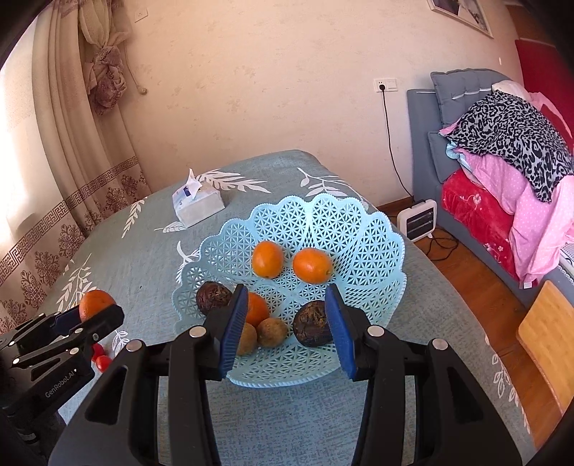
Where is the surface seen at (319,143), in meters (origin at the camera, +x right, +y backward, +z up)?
(0.199, -1.182, 0.526)

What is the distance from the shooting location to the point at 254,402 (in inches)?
5.47

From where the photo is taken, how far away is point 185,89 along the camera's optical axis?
2.935ft

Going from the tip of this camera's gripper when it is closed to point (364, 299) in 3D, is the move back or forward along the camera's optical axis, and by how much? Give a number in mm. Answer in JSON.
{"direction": "forward", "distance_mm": 47}

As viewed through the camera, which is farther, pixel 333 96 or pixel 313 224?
pixel 333 96

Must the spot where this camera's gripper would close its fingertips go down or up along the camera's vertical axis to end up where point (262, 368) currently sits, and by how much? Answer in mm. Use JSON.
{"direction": "down", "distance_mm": 61}

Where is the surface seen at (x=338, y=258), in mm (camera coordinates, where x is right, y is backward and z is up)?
(59, -235, -26)

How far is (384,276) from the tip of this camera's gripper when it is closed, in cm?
9.3

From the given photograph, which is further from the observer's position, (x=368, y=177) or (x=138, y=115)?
(x=368, y=177)

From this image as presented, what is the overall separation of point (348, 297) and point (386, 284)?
4.8 centimetres

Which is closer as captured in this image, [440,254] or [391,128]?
[440,254]

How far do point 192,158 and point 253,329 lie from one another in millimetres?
1165

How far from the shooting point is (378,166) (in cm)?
131.1

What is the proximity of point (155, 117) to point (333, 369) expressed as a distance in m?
1.32

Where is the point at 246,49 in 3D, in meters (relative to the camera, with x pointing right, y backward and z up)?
(-0.196, -0.839, 0.974)

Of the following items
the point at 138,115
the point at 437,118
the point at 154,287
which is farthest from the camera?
the point at 437,118

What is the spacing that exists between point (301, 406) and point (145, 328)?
0.21 meters

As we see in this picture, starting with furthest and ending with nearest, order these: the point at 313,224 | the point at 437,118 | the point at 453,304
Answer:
the point at 437,118 > the point at 313,224 > the point at 453,304

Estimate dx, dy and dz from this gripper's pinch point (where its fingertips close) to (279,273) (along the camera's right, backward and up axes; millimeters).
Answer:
(-6, -111, -6)

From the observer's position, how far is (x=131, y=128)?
3.014 ft

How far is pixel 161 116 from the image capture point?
93.7 centimetres

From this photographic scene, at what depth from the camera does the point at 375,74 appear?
38.77 inches

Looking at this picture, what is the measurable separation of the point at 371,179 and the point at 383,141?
0.879 ft

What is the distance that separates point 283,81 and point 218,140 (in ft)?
1.56

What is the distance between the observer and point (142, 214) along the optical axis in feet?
1.67

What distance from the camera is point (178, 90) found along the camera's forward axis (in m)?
0.89

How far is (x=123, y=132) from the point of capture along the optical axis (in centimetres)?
87.1
